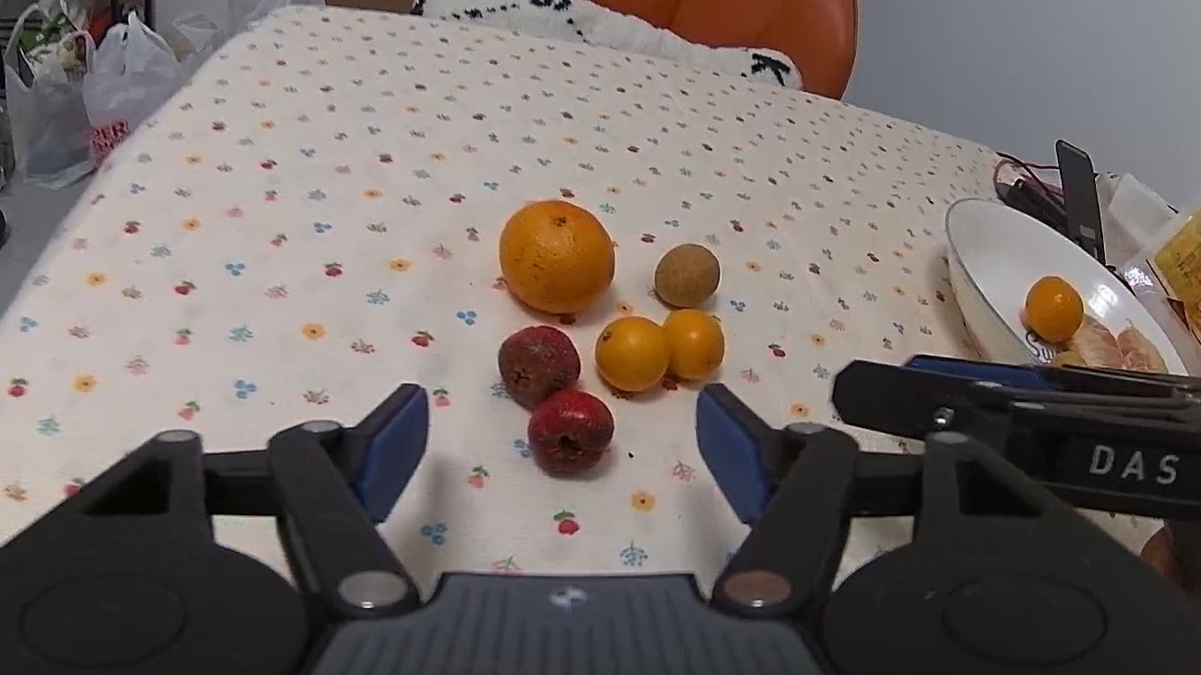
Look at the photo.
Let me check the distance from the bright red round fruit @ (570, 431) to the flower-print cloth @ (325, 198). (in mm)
approximately 154 millimeters

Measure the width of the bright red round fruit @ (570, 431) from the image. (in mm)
approximately 26 millimeters

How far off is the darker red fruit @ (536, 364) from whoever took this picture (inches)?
approximately 8 inches

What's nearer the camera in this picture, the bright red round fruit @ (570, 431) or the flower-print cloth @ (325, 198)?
the bright red round fruit

